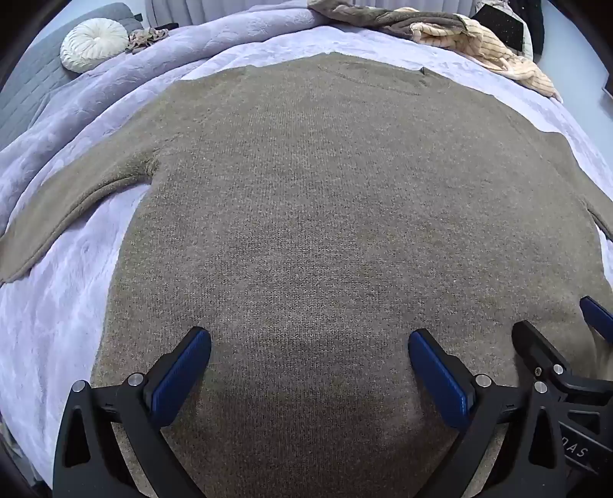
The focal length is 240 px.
distance to pixel x=389, y=191 minus distance to pixel x=459, y=303 (meters) = 0.030
pixel x=297, y=165 camera range (meters) = 0.133
pixel x=313, y=239 camera distance (meters) = 0.111
range to pixel x=154, y=159 (meters) = 0.133
